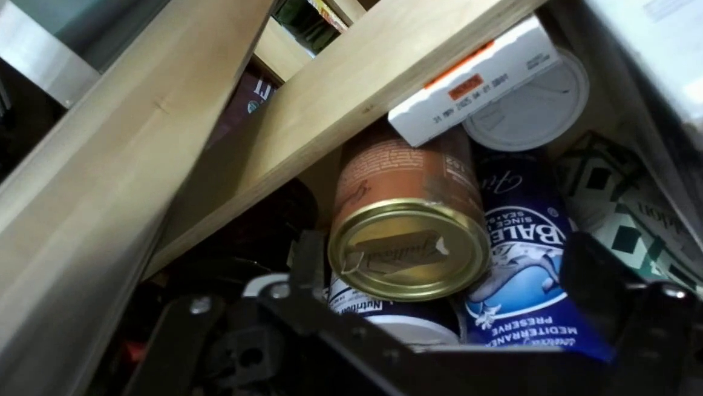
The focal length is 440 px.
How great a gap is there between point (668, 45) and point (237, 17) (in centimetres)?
25.0

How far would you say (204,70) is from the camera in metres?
0.247

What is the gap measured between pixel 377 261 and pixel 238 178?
0.347 feet

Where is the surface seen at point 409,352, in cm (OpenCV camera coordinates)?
(1.1, 3.0, 8.5)

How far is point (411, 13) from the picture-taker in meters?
0.227

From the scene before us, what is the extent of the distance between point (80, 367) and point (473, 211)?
162 mm

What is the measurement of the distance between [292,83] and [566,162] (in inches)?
7.72

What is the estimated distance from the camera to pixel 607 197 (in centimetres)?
26.7

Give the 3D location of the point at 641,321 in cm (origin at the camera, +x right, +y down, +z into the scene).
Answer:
(6.2, 2.6, 9.4)

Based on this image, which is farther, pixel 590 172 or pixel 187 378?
pixel 590 172

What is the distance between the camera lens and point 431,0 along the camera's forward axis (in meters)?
0.218

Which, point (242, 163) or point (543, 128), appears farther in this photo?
point (242, 163)

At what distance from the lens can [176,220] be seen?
1.014 ft

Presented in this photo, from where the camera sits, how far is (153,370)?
0.087 meters

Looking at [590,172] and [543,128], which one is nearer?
[543,128]

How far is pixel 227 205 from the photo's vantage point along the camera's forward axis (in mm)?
259

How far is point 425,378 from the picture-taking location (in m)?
0.076
